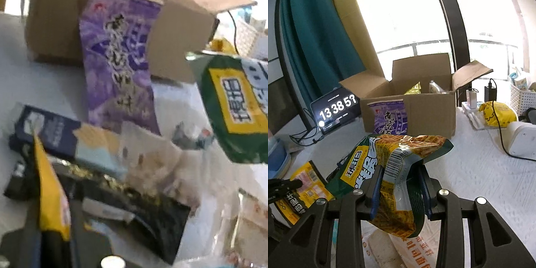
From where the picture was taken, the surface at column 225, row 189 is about 316 millimetres away.
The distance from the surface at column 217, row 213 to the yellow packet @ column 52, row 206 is 217 millimetres.
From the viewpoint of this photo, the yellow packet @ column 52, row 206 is 112 millimetres away.
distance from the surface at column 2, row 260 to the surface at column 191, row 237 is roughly 206 millimetres
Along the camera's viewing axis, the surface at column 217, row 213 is 282 millimetres out.
